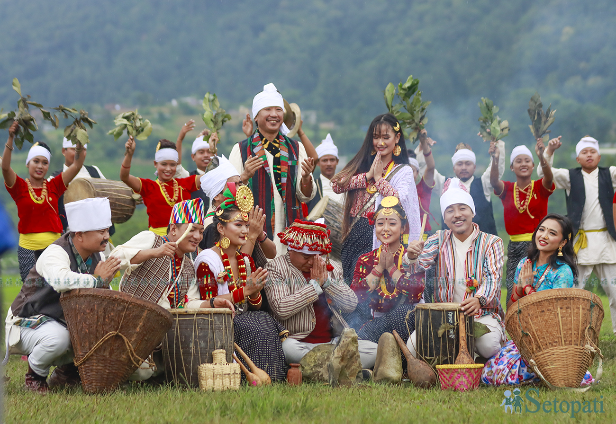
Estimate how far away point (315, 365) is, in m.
8.914
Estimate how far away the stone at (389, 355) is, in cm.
896.1
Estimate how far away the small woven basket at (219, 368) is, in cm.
816.4
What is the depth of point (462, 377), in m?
8.422
